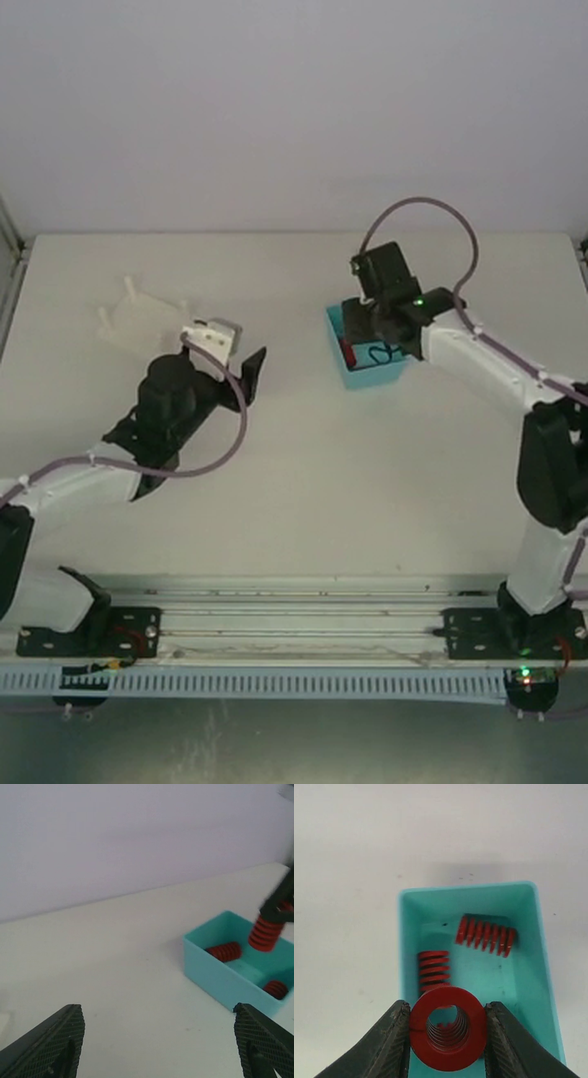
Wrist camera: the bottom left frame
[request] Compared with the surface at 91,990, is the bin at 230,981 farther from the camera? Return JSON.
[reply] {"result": false}
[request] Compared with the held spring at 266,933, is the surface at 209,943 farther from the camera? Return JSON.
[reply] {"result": true}
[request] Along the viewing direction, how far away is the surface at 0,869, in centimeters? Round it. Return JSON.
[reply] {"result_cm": 41}
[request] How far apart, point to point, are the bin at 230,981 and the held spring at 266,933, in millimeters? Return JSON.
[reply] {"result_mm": 70}
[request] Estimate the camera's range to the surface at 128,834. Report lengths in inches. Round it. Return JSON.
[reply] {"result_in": 19}
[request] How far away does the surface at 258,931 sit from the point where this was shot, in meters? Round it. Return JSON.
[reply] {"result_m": 0.25}
